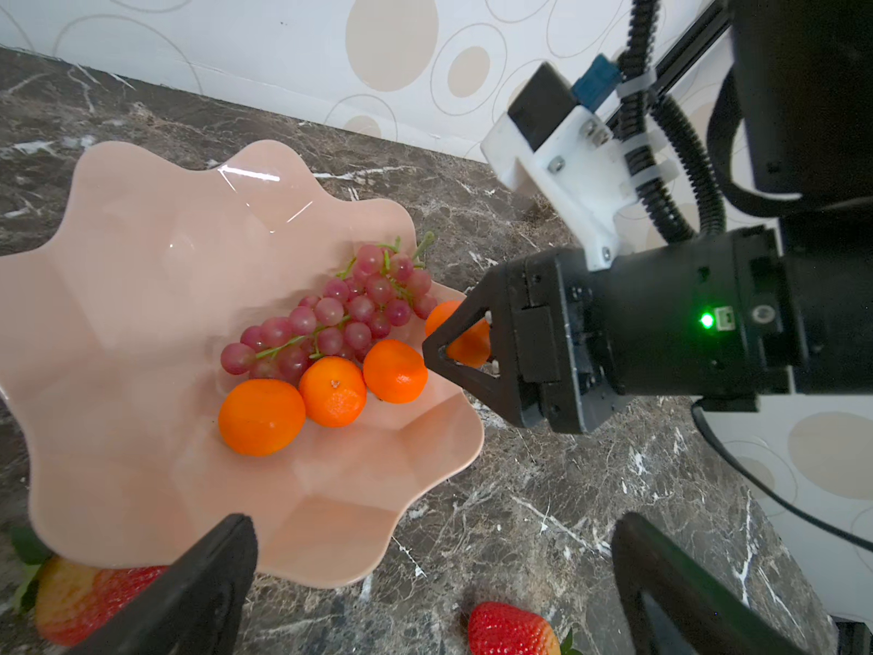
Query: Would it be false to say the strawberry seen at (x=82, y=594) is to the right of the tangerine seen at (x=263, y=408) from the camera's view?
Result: yes
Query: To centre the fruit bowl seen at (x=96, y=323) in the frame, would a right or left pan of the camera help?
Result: left
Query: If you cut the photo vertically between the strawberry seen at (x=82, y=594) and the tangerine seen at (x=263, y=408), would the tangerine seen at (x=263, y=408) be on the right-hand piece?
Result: yes
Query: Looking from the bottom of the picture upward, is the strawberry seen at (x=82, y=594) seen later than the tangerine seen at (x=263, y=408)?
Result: no
